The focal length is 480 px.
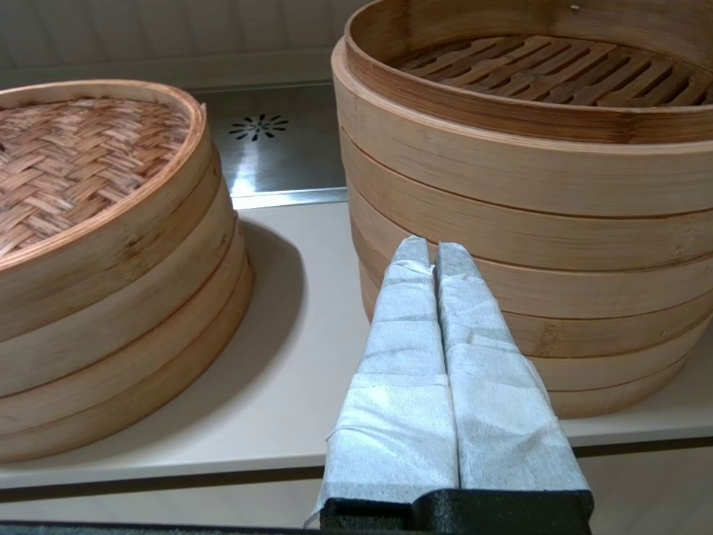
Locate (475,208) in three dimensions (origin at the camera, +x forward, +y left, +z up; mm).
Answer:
(230, -58, 29)

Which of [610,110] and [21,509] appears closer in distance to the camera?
[610,110]

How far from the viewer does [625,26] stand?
34.9 centimetres

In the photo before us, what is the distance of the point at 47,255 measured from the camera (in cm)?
25.7

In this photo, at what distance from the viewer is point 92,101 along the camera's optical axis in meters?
0.402

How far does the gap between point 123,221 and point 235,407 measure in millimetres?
151

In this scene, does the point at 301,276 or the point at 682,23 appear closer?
the point at 682,23

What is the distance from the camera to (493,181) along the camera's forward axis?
218mm

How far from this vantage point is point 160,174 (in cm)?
30.7

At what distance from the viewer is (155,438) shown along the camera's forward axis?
0.339 meters

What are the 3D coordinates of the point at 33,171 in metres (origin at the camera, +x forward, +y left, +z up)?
(0.319, 0.205, 0.061)

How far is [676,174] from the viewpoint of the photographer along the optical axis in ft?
0.646

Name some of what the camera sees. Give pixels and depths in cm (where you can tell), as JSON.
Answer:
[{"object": "paler tan woven lid", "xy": [24, 170], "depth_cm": 32.0}, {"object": "slatted floor", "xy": [567, 71]}]

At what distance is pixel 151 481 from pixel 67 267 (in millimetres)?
161

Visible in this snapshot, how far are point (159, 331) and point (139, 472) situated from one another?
0.309 feet

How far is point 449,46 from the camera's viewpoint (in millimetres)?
379

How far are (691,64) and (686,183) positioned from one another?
18.8 centimetres

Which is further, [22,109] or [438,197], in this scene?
[22,109]
